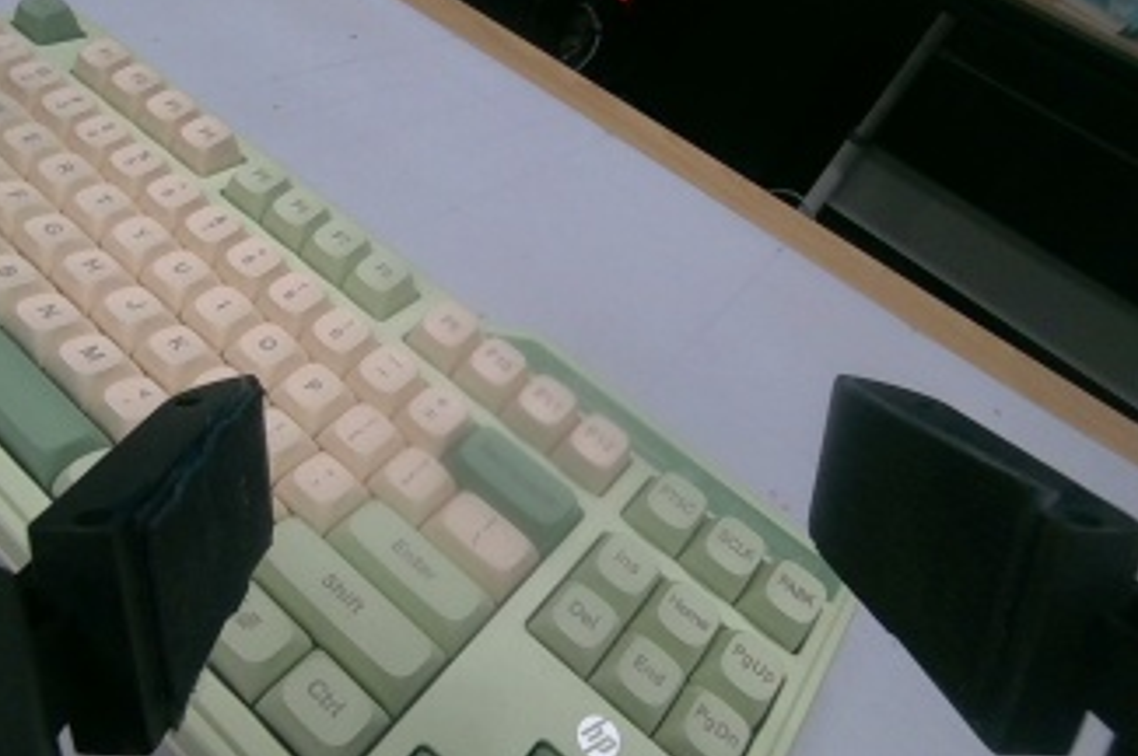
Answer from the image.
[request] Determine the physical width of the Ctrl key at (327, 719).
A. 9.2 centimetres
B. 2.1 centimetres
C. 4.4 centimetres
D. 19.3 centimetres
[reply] B
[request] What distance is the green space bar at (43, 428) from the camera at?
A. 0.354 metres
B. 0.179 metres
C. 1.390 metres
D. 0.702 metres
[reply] B
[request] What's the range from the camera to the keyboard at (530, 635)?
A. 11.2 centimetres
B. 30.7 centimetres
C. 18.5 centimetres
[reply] C
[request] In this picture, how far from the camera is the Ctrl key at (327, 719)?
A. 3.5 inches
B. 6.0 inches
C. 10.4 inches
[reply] B
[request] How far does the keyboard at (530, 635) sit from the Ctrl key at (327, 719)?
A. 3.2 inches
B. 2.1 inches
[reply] B
